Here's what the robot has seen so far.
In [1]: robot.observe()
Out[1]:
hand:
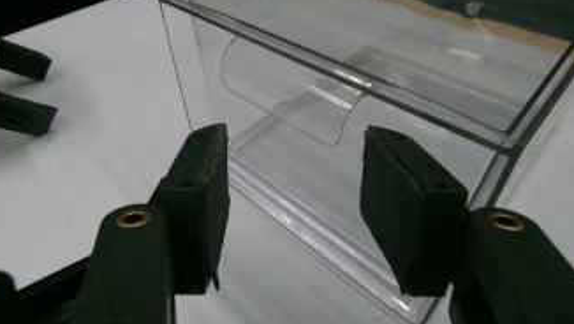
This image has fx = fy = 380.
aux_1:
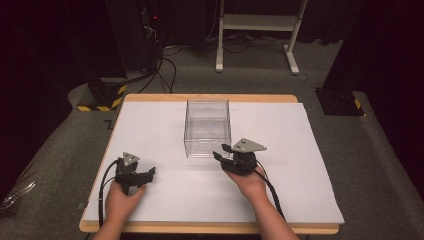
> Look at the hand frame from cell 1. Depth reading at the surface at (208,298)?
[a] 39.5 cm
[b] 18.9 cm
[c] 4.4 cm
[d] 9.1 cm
[b]
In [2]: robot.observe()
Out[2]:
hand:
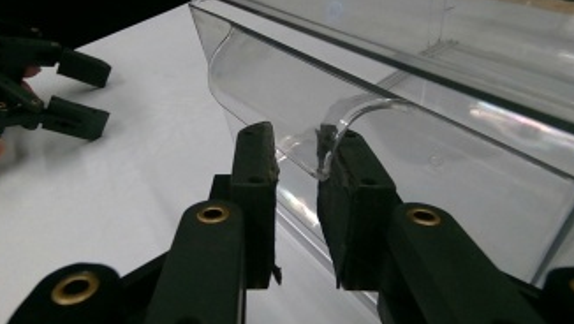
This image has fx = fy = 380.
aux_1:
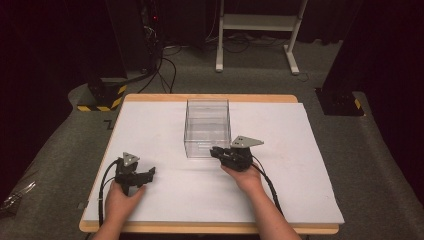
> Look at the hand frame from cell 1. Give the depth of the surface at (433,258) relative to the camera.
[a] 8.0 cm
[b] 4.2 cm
[a]
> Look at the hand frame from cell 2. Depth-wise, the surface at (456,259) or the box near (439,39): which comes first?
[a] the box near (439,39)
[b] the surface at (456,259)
[b]
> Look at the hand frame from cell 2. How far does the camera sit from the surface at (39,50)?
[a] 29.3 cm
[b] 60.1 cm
[a]
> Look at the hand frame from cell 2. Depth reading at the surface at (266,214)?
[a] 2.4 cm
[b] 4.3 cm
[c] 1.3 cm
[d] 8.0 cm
[d]
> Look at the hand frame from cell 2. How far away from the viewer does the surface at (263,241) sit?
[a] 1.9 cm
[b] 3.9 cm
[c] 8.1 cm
[c]
